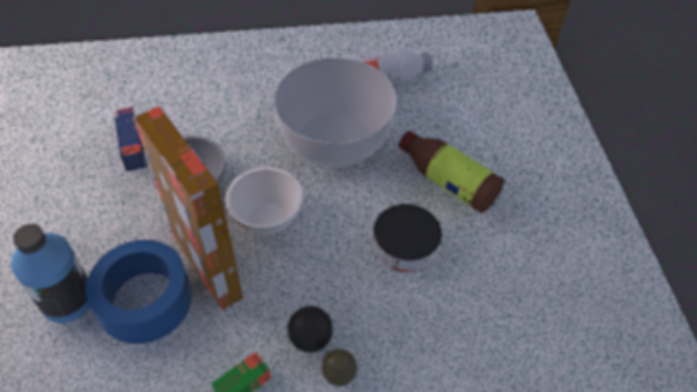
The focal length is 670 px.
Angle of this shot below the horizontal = 52 degrees
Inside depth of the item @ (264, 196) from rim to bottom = 4.5 centimetres
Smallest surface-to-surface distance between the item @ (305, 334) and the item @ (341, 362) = 0.8 centimetres
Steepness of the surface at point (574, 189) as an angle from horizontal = 0 degrees
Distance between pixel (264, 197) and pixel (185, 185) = 25.6 centimetres
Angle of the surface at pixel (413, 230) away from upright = 90 degrees
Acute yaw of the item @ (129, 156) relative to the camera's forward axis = 19 degrees
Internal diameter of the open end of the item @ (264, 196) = 8.7 centimetres
